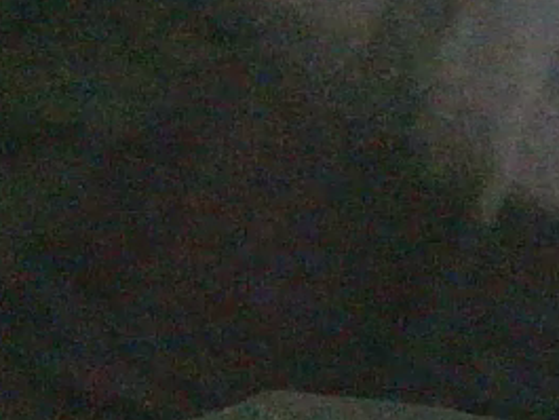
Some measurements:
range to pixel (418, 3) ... 12 inches
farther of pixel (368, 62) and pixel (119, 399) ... pixel (368, 62)
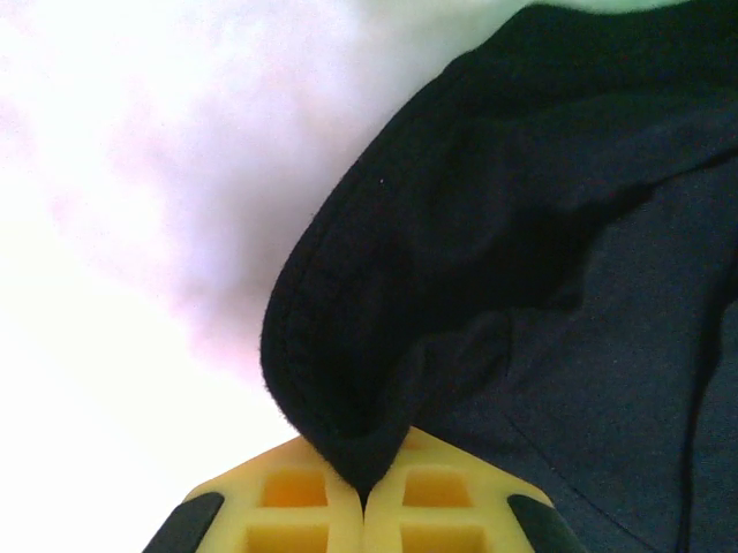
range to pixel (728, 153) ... 6 inches
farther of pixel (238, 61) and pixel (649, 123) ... pixel (649, 123)
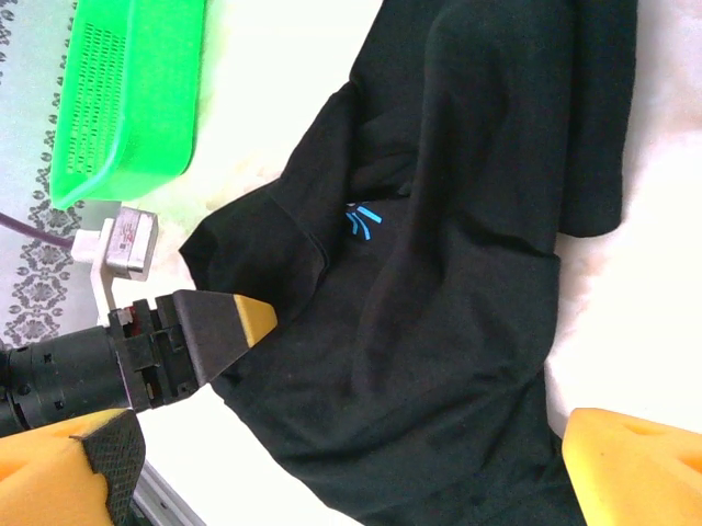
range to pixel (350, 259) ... 12 inches
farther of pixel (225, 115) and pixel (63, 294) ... pixel (63, 294)
